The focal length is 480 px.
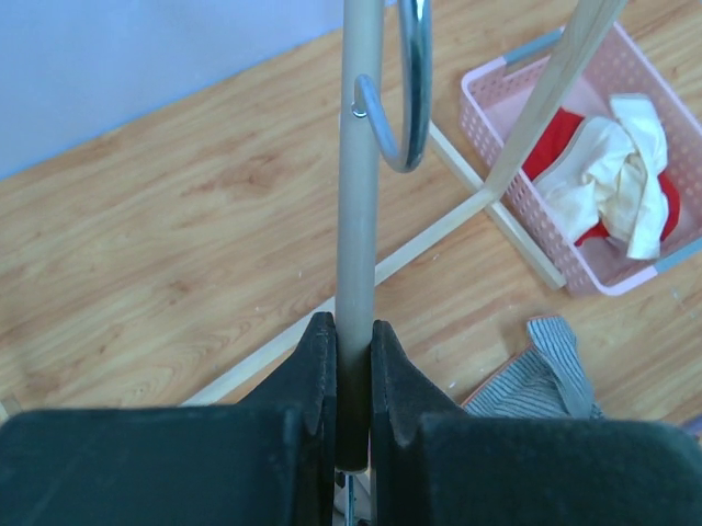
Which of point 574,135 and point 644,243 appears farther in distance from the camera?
point 574,135

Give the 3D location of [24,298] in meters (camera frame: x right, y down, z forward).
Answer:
(-0.393, 0.043, 0.573)

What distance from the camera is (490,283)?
1.837 ft

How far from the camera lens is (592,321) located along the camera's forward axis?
0.544m

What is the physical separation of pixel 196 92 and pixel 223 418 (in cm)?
67.9

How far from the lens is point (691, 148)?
1.734 feet

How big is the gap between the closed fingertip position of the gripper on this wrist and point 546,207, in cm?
41.4

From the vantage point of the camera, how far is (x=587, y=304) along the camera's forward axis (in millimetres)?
550

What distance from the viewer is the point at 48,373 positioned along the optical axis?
1.803 feet

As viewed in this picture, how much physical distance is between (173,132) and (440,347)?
437mm

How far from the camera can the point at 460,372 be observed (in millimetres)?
535

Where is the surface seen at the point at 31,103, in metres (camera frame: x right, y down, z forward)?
(-0.360, -0.180, 0.538)

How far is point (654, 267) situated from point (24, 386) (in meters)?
0.704

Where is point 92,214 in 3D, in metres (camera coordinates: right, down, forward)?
(-0.324, -0.061, 0.599)

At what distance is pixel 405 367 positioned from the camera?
0.101 meters

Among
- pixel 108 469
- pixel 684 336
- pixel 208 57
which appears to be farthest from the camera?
pixel 208 57

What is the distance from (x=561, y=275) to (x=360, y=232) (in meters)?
0.480

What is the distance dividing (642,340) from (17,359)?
2.391 ft

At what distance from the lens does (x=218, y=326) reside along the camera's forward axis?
0.557 meters

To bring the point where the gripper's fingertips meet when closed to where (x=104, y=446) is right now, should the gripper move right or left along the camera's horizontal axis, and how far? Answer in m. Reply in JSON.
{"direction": "left", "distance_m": 0.020}

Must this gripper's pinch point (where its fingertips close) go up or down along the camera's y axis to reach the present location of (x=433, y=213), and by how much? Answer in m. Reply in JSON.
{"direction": "up", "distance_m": 0.082}

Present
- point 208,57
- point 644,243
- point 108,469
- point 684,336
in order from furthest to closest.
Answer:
point 208,57 → point 684,336 → point 644,243 → point 108,469

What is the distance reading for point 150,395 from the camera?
0.540 m

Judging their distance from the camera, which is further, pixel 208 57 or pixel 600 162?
pixel 208 57

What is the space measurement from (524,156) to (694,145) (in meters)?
0.236

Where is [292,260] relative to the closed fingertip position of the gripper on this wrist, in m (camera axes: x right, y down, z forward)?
(-0.073, -0.023, 0.426)

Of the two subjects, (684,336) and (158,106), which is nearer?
(684,336)
